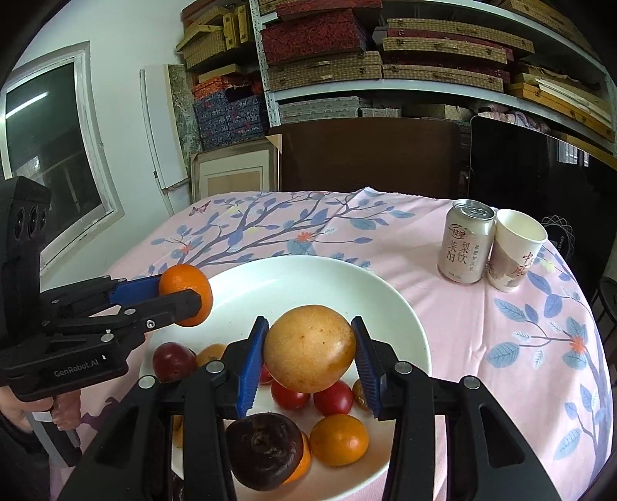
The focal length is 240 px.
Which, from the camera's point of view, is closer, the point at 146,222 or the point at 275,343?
the point at 275,343

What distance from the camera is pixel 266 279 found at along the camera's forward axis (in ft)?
0.90

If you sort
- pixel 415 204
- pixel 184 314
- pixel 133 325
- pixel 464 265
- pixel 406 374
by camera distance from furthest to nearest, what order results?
pixel 415 204
pixel 464 265
pixel 184 314
pixel 133 325
pixel 406 374

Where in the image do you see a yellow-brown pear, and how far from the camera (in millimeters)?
(309, 348), 95 millimeters

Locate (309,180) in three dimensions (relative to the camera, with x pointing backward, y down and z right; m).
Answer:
(-1.096, -0.395, -0.003)

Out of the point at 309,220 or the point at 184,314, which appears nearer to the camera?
the point at 184,314

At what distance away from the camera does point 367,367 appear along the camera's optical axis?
8.5cm

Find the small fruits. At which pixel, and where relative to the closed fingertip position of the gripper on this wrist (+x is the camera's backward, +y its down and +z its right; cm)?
[338,439], offset (1.8, 6.8, 1.6)

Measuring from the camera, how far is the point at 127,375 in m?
0.19

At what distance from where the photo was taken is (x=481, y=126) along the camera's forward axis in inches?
23.44

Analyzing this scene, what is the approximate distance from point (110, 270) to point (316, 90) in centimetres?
103.5

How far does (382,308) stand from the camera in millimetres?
215

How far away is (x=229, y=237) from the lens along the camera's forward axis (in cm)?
41.6

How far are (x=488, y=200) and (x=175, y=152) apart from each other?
5.505 feet

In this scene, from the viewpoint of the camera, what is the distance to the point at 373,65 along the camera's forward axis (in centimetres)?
69.9

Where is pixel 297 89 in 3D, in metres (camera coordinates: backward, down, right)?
(-0.889, -0.805, -0.057)

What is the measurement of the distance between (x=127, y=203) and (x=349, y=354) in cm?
143.3

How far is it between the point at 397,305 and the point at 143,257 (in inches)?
18.67

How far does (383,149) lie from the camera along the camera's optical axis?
0.89m
